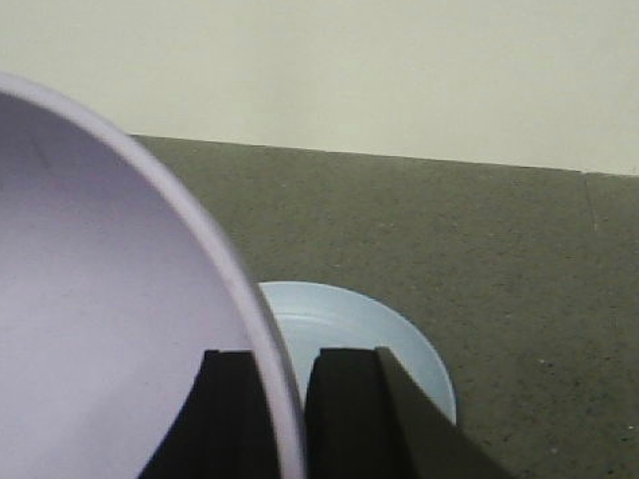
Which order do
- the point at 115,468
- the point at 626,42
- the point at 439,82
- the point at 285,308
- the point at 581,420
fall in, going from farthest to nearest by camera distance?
the point at 439,82 > the point at 626,42 > the point at 285,308 > the point at 581,420 > the point at 115,468

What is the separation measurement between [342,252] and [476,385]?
18.1 centimetres

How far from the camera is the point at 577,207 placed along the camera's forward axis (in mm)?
651

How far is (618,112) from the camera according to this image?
2.208ft

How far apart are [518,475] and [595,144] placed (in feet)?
1.343

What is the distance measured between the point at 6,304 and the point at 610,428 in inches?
15.46

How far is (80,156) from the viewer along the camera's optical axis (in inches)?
5.04

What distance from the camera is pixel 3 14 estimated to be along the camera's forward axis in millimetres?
764

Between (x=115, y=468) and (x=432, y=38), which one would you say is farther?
(x=432, y=38)

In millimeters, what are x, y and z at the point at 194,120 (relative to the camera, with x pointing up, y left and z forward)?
(142, 149, 785)

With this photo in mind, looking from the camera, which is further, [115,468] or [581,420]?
[581,420]

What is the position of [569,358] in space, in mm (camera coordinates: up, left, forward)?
(-84, -177, 486)

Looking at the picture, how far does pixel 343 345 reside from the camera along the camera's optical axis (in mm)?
475

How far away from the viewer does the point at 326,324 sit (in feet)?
1.626

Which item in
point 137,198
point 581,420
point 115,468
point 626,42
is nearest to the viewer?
point 137,198

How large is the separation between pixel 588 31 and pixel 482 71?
10.1 centimetres

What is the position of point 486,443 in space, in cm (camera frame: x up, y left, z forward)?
(-12.7, -10.4, 42.6)

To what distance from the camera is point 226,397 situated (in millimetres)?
97

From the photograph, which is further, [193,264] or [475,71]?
[475,71]

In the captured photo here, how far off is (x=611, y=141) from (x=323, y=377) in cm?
66.6

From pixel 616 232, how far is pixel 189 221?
59.0 centimetres

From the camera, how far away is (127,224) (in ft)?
0.456

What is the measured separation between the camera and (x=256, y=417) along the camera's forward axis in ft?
0.304
